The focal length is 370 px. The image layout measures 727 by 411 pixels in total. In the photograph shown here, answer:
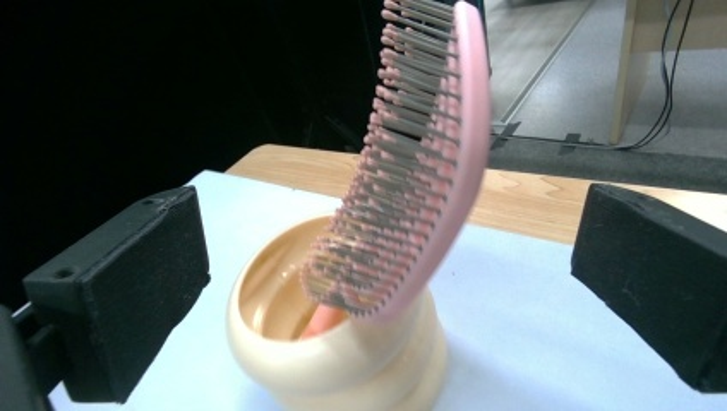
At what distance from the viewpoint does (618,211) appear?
0.262 feet

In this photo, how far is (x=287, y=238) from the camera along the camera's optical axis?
8.40 inches

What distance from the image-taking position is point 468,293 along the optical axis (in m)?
0.261

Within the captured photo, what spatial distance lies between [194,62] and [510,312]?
1.190 metres

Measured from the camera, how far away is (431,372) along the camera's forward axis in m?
0.198

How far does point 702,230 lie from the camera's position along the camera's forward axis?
68mm

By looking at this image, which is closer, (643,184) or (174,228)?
(174,228)

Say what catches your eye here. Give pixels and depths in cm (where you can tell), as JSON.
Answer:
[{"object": "brush", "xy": [420, 172]}, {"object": "cup", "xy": [343, 363], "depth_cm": 15.0}]

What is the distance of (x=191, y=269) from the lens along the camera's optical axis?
84 mm

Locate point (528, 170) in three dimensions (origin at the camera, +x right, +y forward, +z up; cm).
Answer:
(63.2, 141.7, 13.3)

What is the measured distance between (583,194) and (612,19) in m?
2.517

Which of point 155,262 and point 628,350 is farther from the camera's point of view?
point 628,350

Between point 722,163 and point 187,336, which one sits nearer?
point 187,336

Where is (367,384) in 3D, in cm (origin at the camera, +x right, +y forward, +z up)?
(0.2, 16.8, -8.1)

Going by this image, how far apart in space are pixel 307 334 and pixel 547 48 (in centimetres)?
248.7

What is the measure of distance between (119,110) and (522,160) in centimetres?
138.5

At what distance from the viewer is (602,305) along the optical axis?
227 mm

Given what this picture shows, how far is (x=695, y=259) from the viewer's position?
2.53 inches
